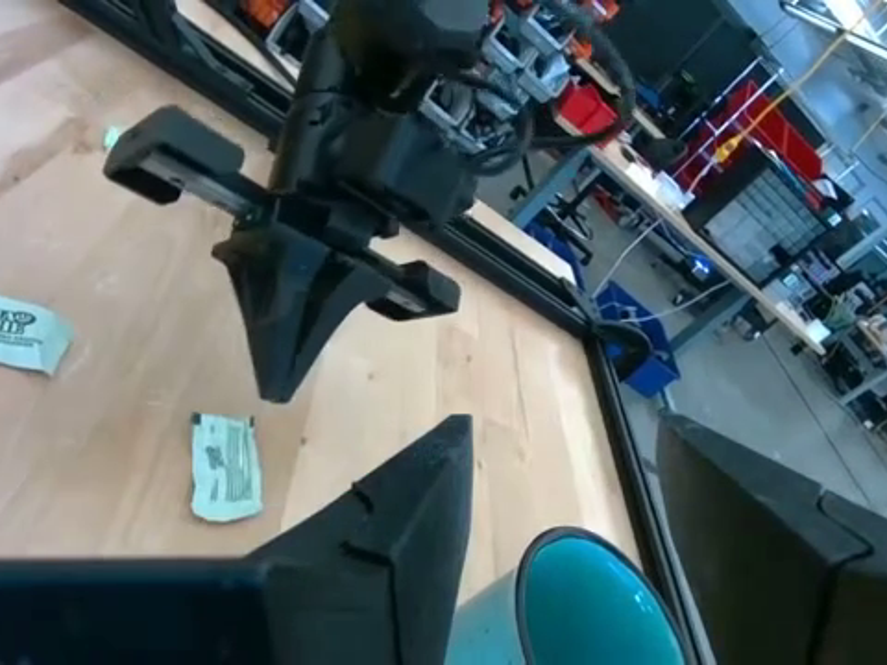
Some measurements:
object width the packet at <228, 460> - 3.1 centimetres
